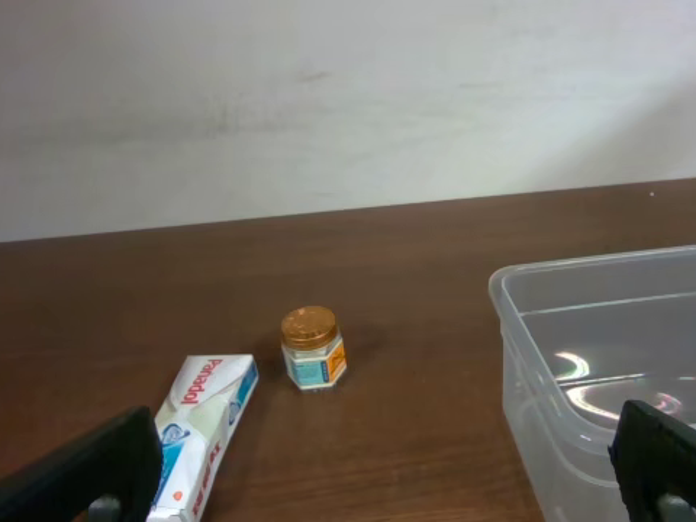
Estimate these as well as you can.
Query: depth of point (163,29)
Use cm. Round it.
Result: approximately 53 centimeters
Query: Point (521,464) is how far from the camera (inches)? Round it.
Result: approximately 10 inches
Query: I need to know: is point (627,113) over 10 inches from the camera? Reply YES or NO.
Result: YES
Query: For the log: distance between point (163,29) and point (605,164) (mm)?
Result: approximately 562 millimeters
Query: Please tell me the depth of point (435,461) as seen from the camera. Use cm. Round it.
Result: approximately 28 centimeters
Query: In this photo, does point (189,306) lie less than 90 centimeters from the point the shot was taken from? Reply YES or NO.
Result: YES
